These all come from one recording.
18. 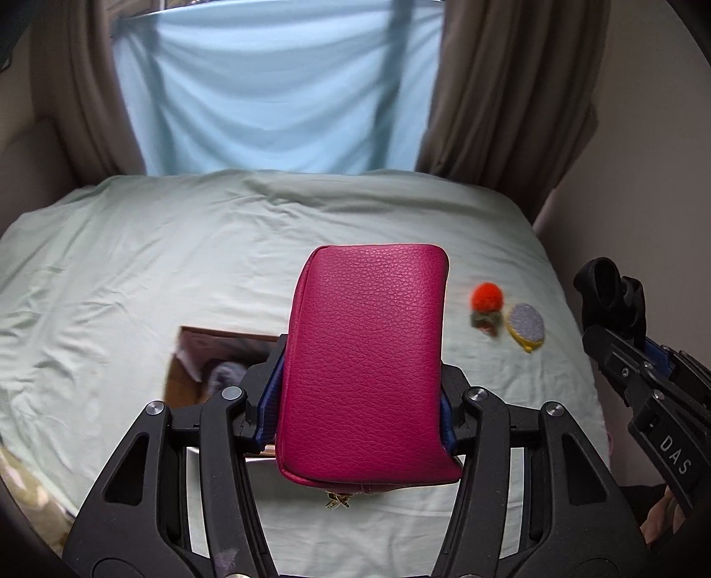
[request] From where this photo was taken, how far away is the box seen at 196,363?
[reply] About 15.0 inches.
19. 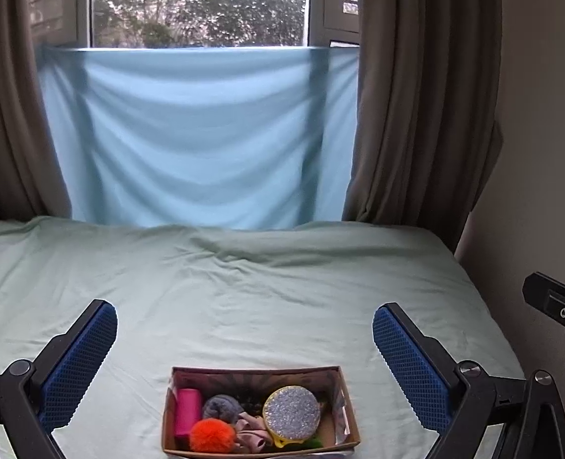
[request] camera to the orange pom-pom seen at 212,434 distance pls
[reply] About 15.1 inches.
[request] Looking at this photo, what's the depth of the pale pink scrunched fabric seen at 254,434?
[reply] About 17.2 inches.
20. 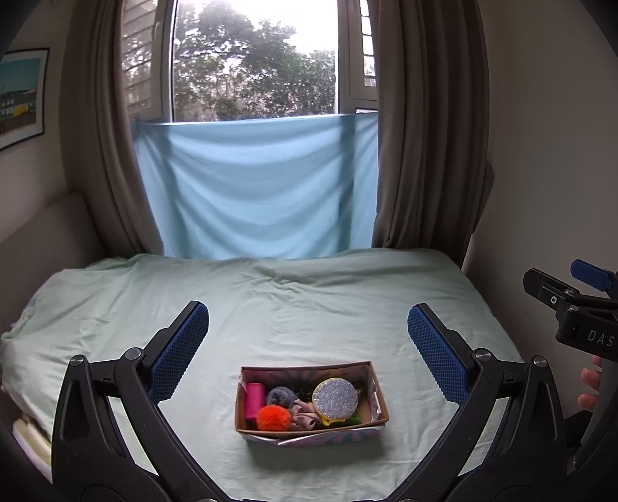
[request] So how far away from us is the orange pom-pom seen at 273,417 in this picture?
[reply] About 14.6 inches.
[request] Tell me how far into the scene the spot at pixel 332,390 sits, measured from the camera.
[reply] About 17.7 inches.
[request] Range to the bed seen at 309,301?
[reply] About 32.3 inches.
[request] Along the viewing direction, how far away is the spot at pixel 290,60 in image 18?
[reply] About 26.8 inches.
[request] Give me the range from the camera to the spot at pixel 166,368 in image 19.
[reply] About 22.7 inches.
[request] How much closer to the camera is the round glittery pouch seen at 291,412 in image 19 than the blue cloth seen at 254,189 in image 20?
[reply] 25.7 inches.
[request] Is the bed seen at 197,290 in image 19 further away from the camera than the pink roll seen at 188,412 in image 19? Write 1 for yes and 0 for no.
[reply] 1
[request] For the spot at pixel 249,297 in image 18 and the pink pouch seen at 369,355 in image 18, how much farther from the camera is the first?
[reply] About 17.0 inches.
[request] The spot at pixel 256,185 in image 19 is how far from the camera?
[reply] About 47.2 inches.
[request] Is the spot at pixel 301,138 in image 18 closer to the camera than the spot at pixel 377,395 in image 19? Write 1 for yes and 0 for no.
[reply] 0
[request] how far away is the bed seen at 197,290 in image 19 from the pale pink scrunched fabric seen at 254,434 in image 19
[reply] About 17.3 inches.
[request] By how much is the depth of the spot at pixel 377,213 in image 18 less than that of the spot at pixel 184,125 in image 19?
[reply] 12.9 inches.
